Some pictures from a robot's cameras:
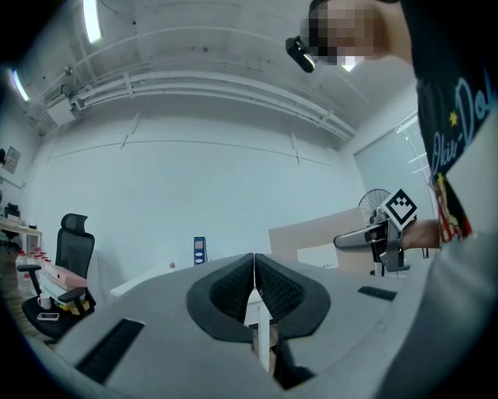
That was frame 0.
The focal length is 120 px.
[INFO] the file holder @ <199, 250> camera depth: 0.827 metres.
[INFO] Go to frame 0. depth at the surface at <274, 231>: 0.338 metres.
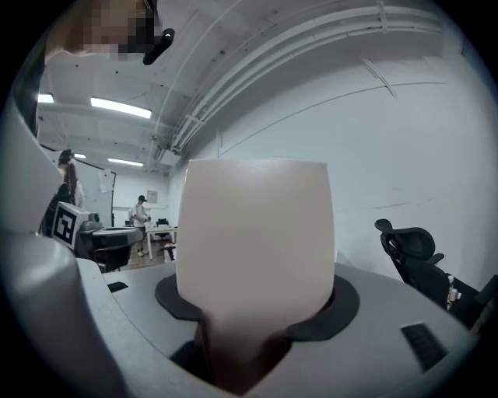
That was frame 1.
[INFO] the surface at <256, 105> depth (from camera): 1.472 metres.
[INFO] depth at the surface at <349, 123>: 0.734 metres.
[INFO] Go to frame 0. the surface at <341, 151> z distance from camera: 2.089 metres.
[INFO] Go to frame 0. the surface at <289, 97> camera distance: 1.236 metres.
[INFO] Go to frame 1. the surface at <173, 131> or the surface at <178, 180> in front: The surface at <173, 131>.
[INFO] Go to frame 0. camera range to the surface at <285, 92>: 1.189 metres.
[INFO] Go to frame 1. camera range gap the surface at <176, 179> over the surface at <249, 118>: 2.251 metres.
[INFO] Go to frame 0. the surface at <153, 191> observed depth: 1.003 metres.
